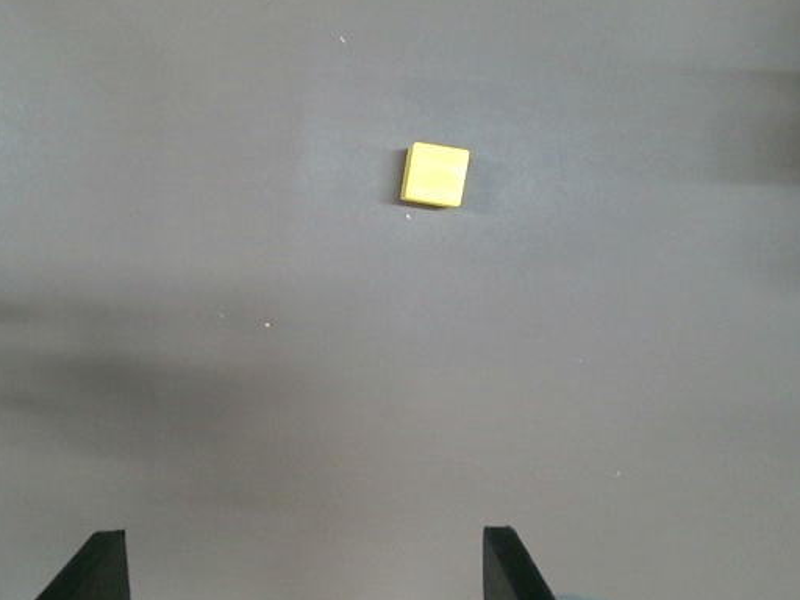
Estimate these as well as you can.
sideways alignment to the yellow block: right: 91 millimeters
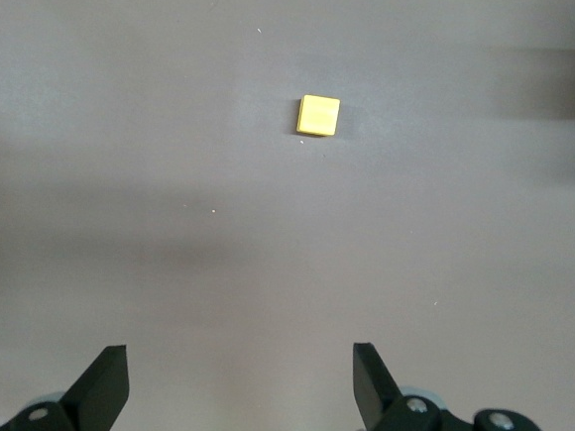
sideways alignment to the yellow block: right: 86 millimeters
